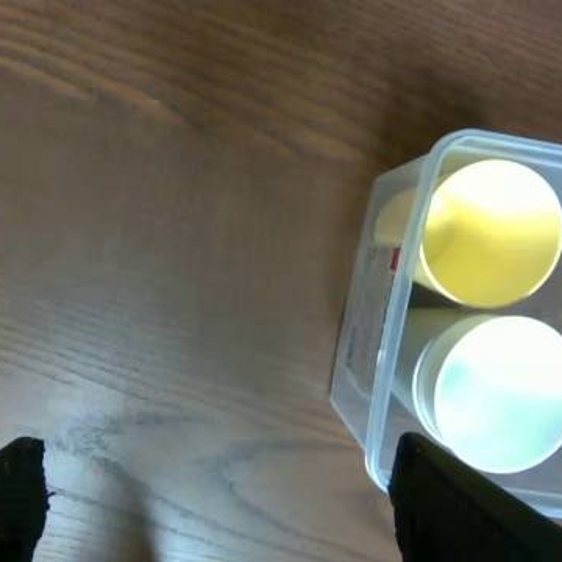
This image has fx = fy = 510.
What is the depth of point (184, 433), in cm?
34.3
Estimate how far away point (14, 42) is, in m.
0.31
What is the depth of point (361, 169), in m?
0.34
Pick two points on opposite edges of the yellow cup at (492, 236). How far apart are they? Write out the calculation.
Physical span ≈ 7.5 cm
Edge pixels: (475, 307), (511, 163)
Span in the image = √((511 − 475)² + (307 − 163)²) = 148 px
